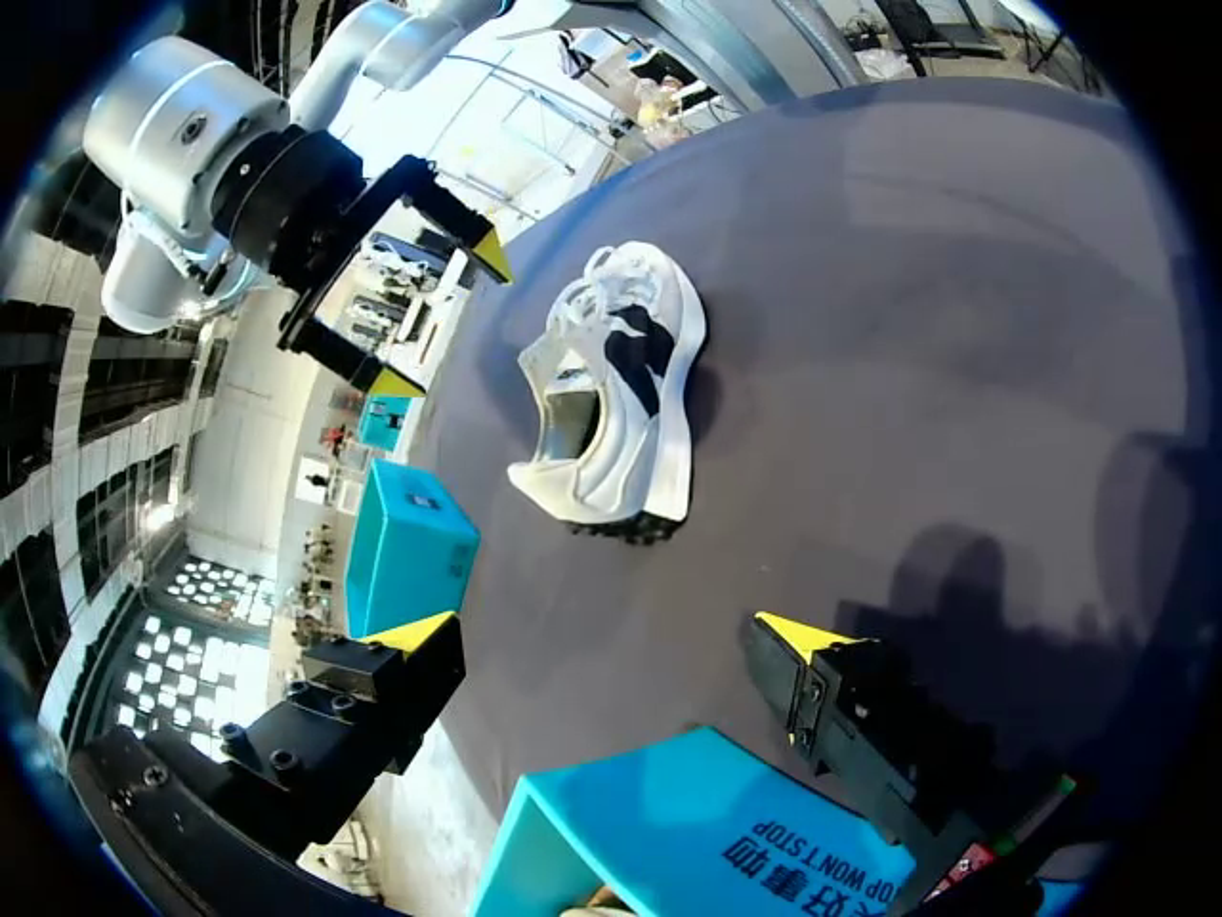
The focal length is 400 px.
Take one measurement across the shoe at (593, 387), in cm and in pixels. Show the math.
Physical size ≈ 12.0 cm
Opposite edges: (528, 381), (682, 396)
Apparent size = √((682 - 528)² + (396 - 381)²) = 155 px
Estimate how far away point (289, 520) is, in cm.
601.1
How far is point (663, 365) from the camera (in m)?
0.306
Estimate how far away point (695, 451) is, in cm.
30.4
